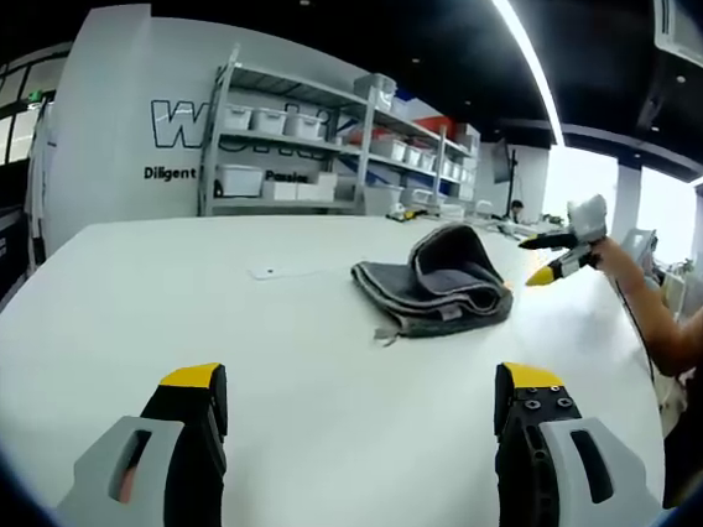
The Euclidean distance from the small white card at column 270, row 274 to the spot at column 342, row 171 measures 302.9 centimeters.
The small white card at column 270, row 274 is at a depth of 41.2 centimeters.
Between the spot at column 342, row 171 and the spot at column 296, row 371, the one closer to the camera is the spot at column 296, row 371.
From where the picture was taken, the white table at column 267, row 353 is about 22.4 centimeters away.
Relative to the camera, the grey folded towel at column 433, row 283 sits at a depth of 31.5 centimeters.
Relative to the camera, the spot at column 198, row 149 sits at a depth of 202.6 centimeters.
